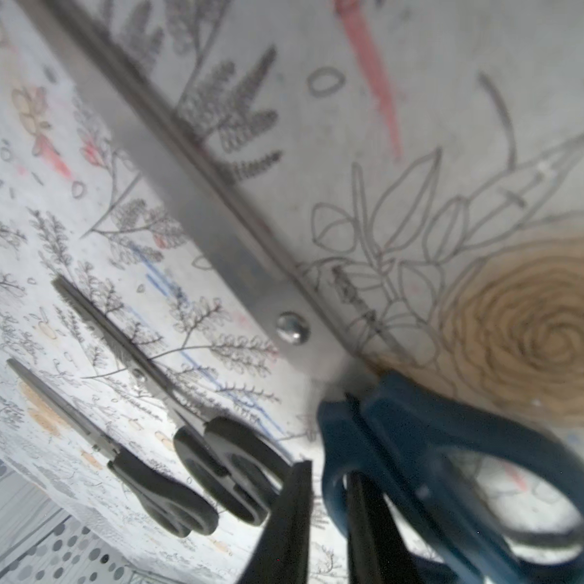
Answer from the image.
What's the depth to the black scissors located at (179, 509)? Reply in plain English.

That's 18.8cm.

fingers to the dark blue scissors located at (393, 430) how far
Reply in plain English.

The dark blue scissors located at (393, 430) are 3.0cm away.

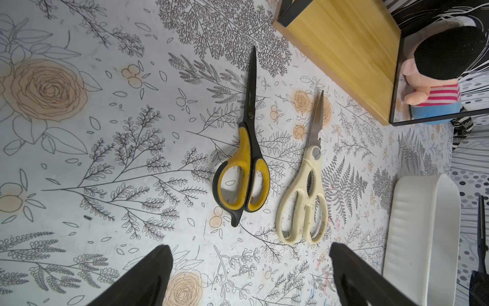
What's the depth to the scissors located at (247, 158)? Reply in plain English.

That's 17.6cm.

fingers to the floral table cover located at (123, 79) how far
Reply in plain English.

The floral table cover is 14.9cm away.

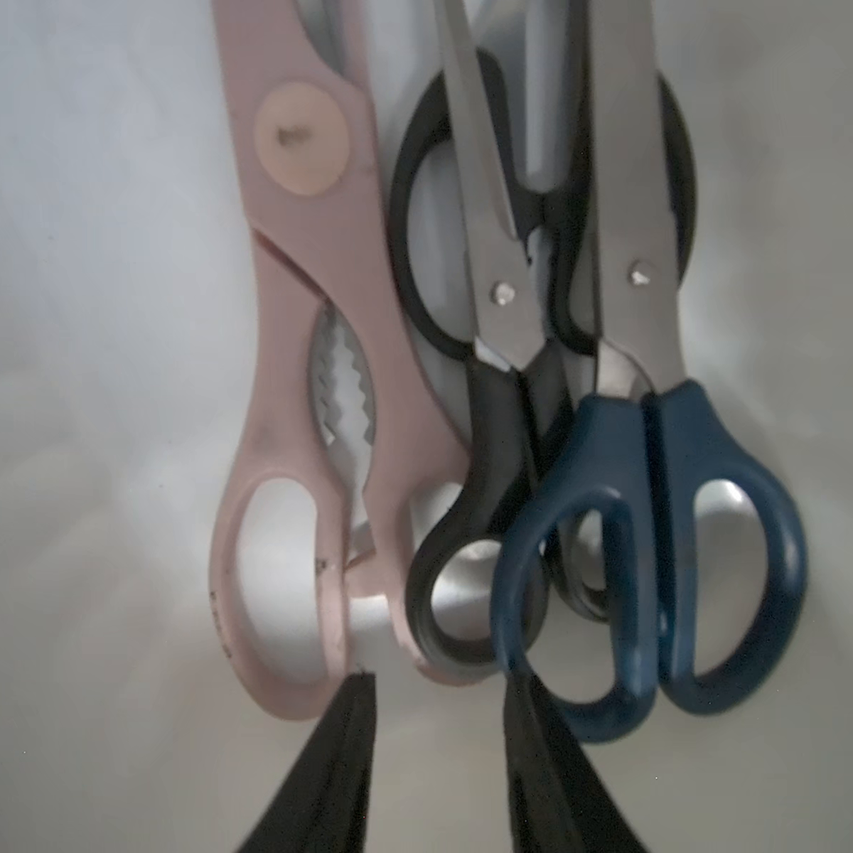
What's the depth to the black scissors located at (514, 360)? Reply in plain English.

That's 9.3cm.

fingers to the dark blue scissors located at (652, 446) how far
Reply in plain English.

The dark blue scissors located at (652, 446) are 6.2cm away.

